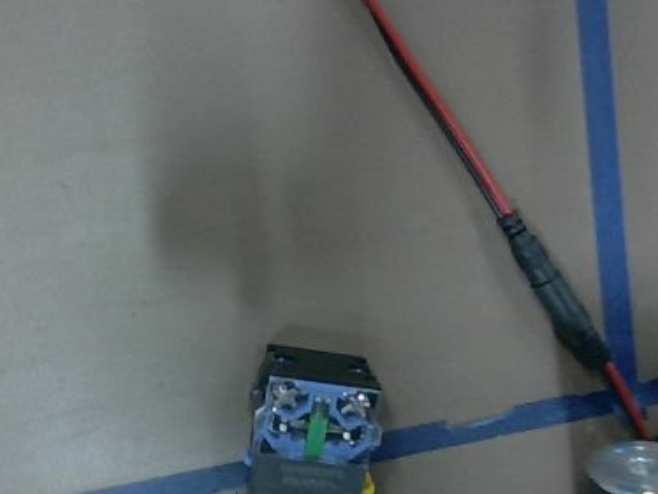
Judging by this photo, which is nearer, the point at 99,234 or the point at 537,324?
the point at 99,234

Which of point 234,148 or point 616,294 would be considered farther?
point 616,294

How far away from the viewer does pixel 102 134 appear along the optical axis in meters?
0.238

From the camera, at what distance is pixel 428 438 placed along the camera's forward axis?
0.889 ft

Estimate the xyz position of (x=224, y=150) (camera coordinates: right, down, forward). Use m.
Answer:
(-0.031, -0.029, 0.243)

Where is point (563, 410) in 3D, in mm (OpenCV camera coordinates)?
(79, 55, 273)

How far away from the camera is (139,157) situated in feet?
0.790

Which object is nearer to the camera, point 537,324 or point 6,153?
point 6,153

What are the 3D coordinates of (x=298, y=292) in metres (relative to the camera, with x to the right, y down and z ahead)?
(-0.010, 0.014, 0.256)

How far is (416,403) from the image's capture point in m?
0.268

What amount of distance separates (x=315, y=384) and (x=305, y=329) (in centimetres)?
2.9

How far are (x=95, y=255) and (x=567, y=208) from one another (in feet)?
0.483

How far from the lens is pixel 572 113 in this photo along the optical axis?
9.98 inches

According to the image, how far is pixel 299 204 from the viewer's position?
0.250 meters

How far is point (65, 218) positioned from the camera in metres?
0.242

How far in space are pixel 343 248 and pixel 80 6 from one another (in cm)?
10.4

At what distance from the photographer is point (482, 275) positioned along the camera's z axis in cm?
26.1

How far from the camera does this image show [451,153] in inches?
9.91

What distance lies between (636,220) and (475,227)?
5.3 centimetres

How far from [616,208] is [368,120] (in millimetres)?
86

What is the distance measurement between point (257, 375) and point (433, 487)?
0.240ft
